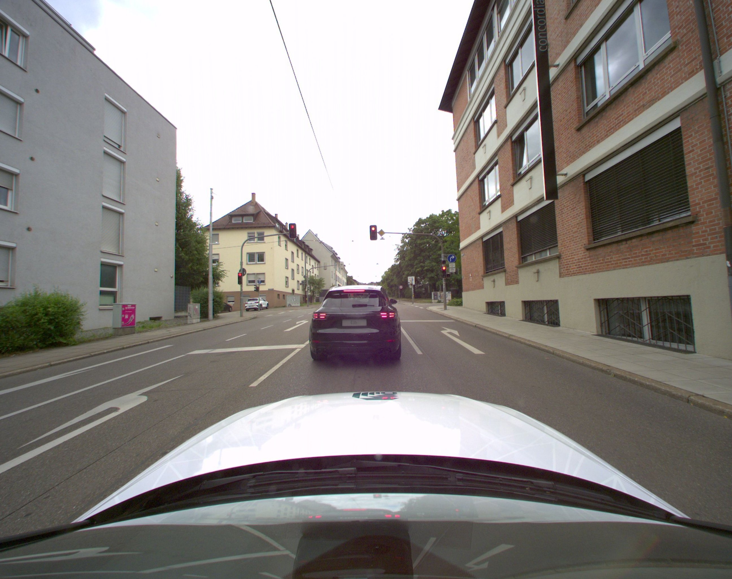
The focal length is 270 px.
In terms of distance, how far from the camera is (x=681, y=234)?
5707 mm

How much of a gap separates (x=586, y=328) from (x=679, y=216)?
3691 mm

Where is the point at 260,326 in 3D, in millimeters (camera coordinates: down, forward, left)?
(1899, 13751, 5564)

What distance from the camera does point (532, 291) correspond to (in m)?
11.1

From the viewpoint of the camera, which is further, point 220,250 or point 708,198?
point 220,250

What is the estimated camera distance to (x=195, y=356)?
7200 mm

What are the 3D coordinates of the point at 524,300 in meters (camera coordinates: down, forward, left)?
(0.55, 11.84, -6.63)

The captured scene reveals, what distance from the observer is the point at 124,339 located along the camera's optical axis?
1035 centimetres

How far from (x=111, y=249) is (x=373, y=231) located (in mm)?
14527

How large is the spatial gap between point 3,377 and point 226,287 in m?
33.7

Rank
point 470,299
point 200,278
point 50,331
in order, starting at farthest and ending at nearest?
point 200,278
point 470,299
point 50,331

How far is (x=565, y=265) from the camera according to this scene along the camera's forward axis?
915 centimetres

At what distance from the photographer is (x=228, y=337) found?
10326 mm

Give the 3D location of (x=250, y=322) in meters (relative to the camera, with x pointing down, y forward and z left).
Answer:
(2.05, 16.48, 7.24)

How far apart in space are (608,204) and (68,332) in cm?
1727

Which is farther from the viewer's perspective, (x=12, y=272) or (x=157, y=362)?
(x=12, y=272)

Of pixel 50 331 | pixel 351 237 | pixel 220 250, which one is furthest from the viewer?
pixel 220 250

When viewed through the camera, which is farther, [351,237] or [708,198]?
[351,237]

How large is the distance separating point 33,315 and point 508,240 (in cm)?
1767

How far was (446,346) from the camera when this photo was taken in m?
7.24

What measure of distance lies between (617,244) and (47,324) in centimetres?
1685

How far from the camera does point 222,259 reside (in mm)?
37802

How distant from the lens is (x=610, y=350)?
6016 millimetres
